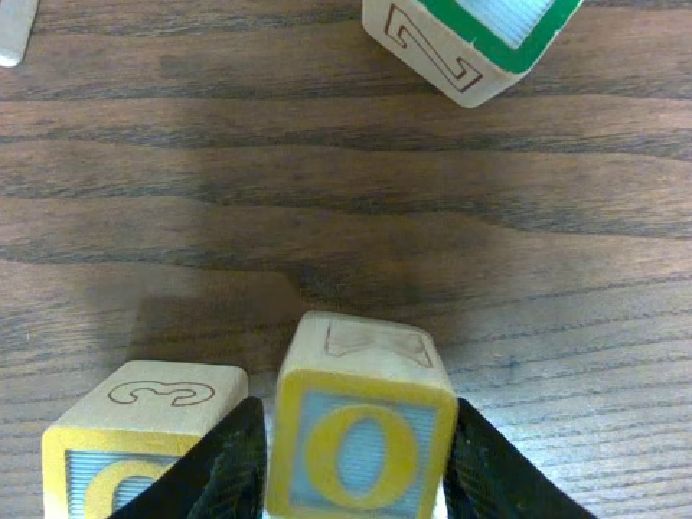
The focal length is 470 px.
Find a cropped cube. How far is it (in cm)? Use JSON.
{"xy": [366, 402], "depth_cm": 8.0}
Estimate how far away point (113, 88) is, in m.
0.099
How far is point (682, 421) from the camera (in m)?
0.111
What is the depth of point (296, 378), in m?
0.080
